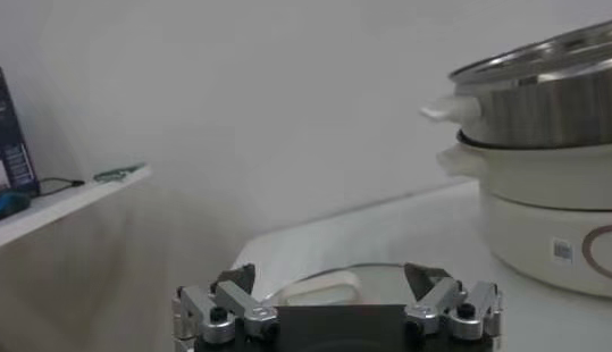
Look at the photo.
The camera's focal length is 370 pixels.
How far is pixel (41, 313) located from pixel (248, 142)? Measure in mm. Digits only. 706
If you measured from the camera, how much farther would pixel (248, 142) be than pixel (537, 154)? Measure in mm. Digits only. 440
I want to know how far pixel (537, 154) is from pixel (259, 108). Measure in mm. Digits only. 522
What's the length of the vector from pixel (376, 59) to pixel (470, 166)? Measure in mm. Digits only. 362
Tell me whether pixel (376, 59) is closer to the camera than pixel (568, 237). no
